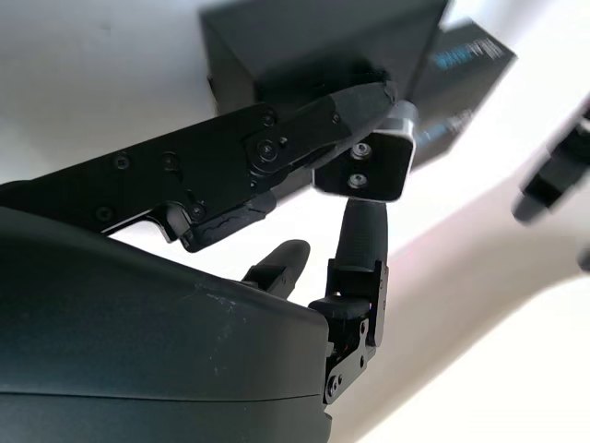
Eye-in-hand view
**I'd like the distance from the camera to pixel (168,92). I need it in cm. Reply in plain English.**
Pixel (168,92) lies at roughly 14.1 centimetres from the camera.

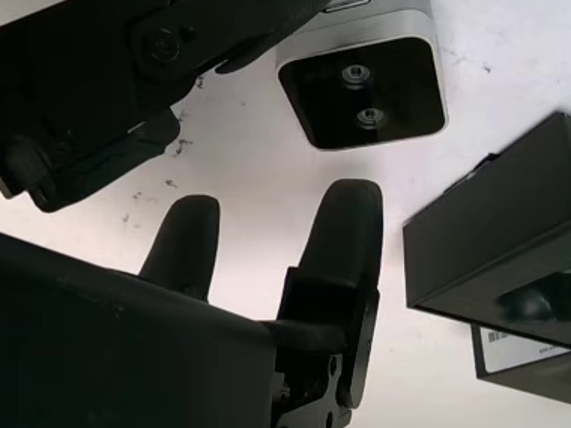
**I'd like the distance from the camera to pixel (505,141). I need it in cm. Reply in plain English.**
Pixel (505,141) lies at roughly 21.0 centimetres from the camera.

